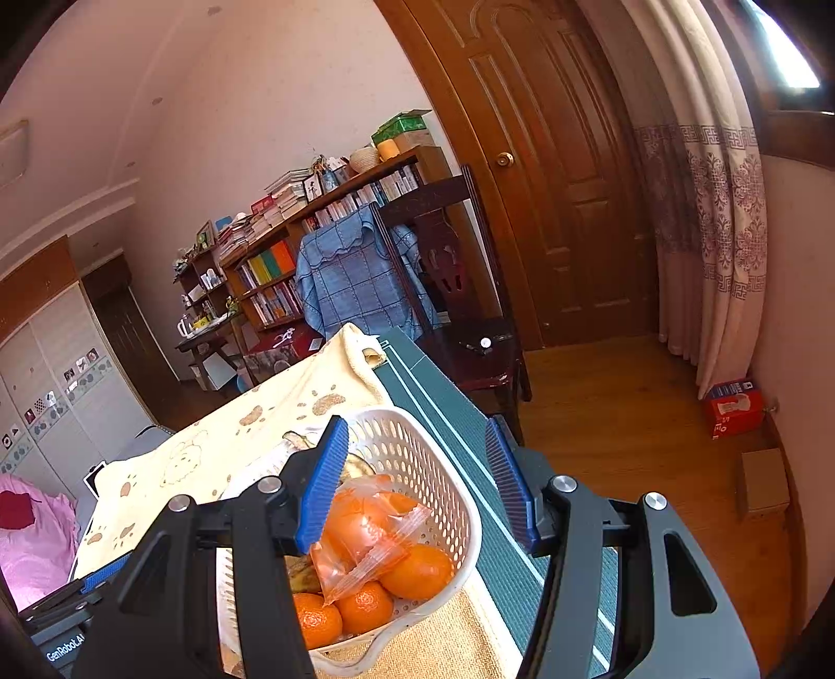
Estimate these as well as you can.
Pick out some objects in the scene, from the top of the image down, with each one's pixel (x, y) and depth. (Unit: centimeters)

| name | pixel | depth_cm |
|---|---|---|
| brown wooden door | [524, 89] | 96.1 |
| green box | [412, 120] | 109.8 |
| brown cardboard box | [405, 141] | 110.5 |
| woven basket | [362, 160] | 119.3 |
| wooden bookshelf | [431, 164] | 115.9 |
| red box | [262, 206] | 151.6 |
| blue plaid cloth | [345, 273] | 133.2 |
| red box | [291, 344] | 153.0 |
| dark wooden chair | [476, 352] | 101.9 |
| beige towel | [200, 460] | 37.7 |
| orange fruit | [402, 504] | 14.6 |
| orange fruit | [354, 524] | 13.7 |
| orange fruit | [426, 570] | 14.5 |
| orange fruit | [371, 608] | 13.1 |

